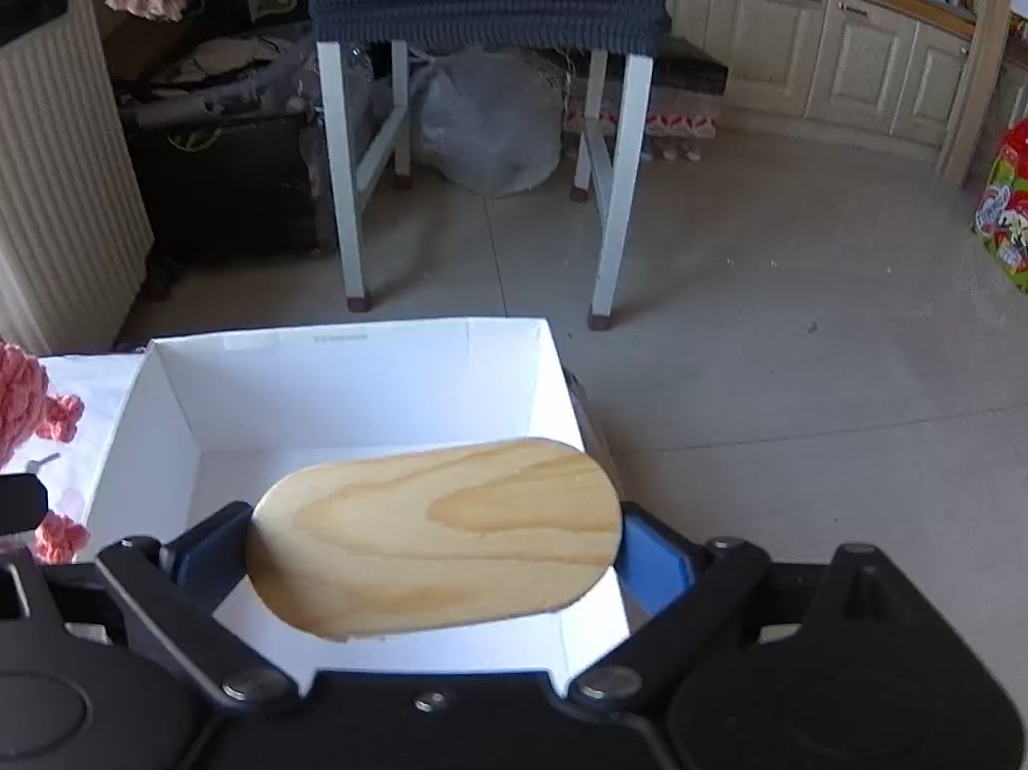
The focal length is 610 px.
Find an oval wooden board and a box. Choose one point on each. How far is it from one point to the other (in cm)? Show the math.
Oval wooden board: pixel (458, 535), depth: about 10.7 cm
Box: pixel (223, 415), depth: about 43.2 cm
Offset across the image: about 16.4 cm
Depth offset = 43.2 - 10.7 = 32.5 cm
Straight-line distance = sqrt(offset across the image^2 + depth offset^2) = sqrt(16.4^2 + 32.5^2) = 36.4 cm
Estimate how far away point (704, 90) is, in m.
0.937
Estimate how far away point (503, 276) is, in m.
0.874
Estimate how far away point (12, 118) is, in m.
0.556
